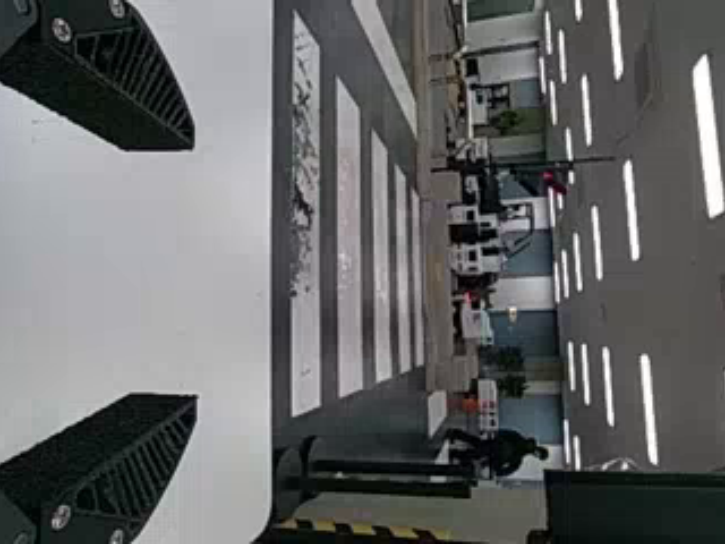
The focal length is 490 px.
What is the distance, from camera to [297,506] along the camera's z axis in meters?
2.443

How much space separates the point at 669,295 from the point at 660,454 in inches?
73.53

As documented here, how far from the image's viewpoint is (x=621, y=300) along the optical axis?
6.879m

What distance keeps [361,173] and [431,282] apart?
3.431 metres

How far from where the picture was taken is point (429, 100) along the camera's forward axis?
7.042m

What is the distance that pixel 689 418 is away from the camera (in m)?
4.468

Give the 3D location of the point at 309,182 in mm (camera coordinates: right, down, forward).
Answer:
(-312, -527, 2900)

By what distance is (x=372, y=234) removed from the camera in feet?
13.807

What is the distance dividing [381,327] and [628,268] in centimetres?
399.5

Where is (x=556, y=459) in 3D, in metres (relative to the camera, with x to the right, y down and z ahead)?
(4.962, 4.794, 12.455)

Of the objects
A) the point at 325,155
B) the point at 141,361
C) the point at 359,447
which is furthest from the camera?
the point at 359,447

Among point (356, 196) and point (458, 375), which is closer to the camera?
point (356, 196)

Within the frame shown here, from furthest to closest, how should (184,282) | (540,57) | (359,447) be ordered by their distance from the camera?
(540,57), (359,447), (184,282)

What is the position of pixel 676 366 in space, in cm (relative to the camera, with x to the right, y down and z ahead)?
(311.1, 93.3, 477.6)

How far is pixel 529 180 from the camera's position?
6503mm

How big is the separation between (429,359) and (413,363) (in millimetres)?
1013

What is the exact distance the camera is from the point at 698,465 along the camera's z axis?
14.132ft

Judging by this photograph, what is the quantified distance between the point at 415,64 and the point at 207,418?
696.7 centimetres

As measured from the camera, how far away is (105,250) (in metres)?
0.431

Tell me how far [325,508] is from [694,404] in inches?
145.50

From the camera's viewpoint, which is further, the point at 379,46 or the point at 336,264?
the point at 379,46

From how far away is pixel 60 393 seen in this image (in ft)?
1.241

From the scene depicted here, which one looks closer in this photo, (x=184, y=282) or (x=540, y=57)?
(x=184, y=282)
